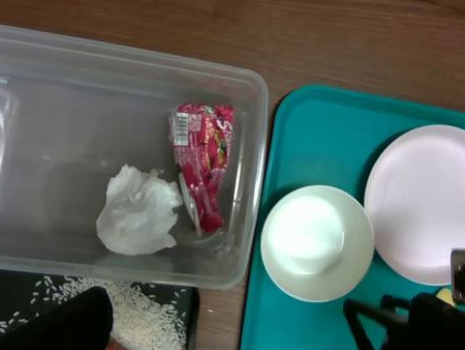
Query: If you swept your gaze across the photo from one side edge to the other, which edge, right or left, should you start from to reach the crumpled white napkin @ (x=141, y=211) as early as possible?
Result: left
Query: Rotate the picture 90 degrees anticlockwise: which edge, bottom or top, is the round pale plate @ (x=435, y=202) now closer to?
Result: top
